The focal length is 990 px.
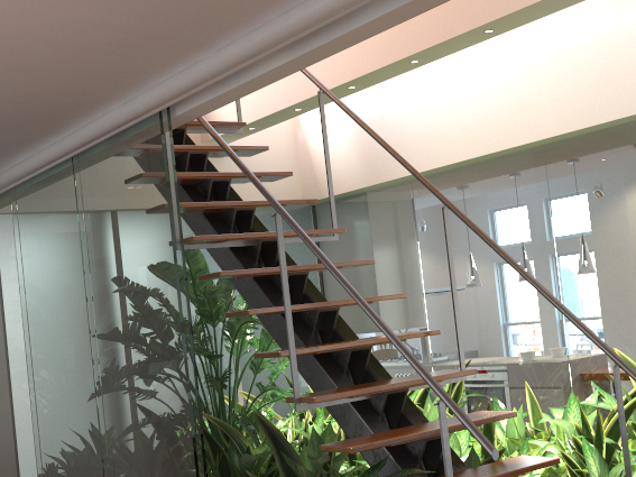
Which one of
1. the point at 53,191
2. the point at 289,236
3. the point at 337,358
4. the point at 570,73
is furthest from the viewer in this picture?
the point at 570,73

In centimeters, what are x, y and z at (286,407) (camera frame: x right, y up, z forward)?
(-22, -121, 715)

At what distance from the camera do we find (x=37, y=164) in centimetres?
468

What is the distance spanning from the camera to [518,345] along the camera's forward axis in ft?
18.8

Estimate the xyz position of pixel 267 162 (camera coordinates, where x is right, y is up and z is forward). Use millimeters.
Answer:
(-355, 545, 7205)

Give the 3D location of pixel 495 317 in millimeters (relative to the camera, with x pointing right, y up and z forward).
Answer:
(1061, -471, 5887)

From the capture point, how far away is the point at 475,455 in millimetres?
3742

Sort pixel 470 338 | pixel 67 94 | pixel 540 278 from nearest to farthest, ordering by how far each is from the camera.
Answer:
1. pixel 67 94
2. pixel 540 278
3. pixel 470 338

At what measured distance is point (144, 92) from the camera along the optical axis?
12.0ft

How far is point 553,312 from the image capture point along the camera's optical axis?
5484 mm

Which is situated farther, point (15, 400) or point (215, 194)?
point (15, 400)

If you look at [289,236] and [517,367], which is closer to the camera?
[289,236]

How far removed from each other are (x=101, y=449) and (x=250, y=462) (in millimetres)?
663

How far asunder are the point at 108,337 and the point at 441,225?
2597mm

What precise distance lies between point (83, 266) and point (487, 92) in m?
2.48

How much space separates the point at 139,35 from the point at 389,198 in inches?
151

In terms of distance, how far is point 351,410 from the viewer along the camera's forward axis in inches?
147

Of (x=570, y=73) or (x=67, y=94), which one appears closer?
(x=67, y=94)

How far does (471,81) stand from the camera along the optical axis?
5.75 metres

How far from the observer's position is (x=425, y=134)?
6.12 meters

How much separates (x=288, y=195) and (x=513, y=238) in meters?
2.07

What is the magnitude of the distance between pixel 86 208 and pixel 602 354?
2734mm

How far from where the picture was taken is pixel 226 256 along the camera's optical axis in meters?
4.49
